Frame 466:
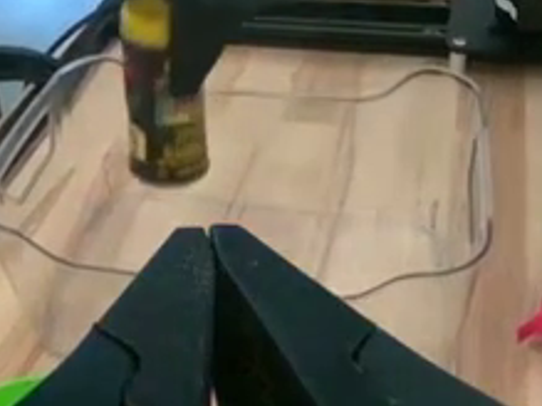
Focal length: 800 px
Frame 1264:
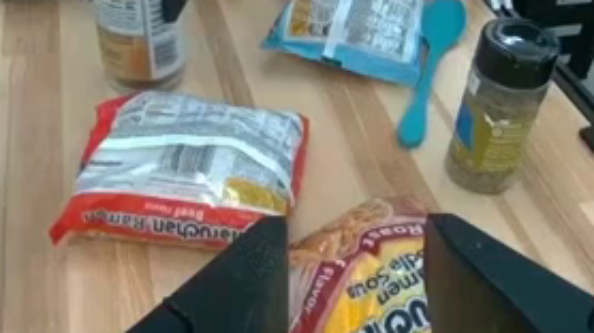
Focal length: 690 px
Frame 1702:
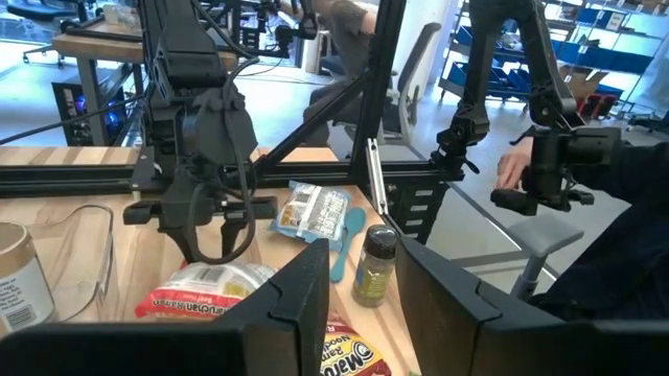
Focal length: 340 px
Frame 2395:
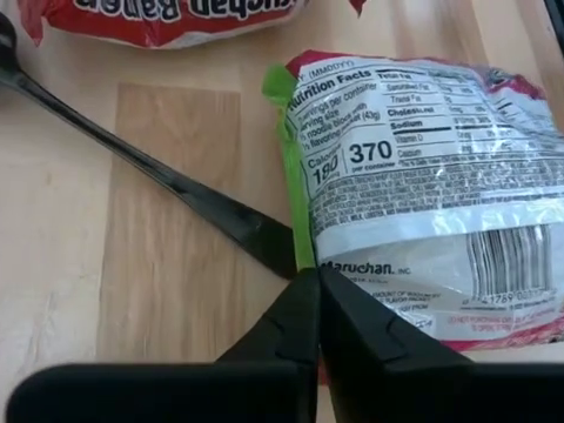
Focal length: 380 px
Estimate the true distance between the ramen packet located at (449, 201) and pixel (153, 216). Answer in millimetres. about 95mm
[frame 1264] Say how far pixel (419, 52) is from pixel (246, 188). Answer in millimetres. about 201mm
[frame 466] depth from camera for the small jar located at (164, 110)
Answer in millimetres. about 436mm
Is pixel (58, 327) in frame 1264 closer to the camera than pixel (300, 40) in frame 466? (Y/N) Y
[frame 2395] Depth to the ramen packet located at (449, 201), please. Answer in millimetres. about 107mm
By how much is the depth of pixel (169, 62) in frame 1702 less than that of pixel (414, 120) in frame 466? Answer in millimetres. 244mm
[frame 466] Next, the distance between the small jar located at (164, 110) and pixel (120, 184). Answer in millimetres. about 152mm
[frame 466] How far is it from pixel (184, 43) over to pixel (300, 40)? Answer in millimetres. about 322mm
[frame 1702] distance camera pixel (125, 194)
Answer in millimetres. about 573mm
